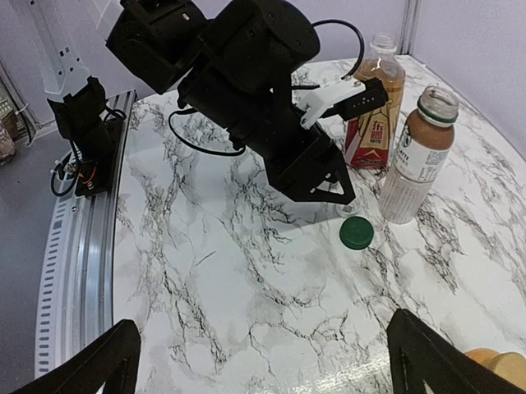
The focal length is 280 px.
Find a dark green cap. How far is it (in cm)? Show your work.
Pixel: (357, 231)
Endpoints: (341, 225), (372, 241)
Size in pixels = √((372 − 341)² + (241 − 225)²) = 35 px
Physical size ≈ 4.0 cm
Depth = focal length × physical size ÷ size in pixels = 280 × 4.0 ÷ 35 = 32.0 cm
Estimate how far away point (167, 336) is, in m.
0.262
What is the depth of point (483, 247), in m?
0.281
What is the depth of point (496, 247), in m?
0.277
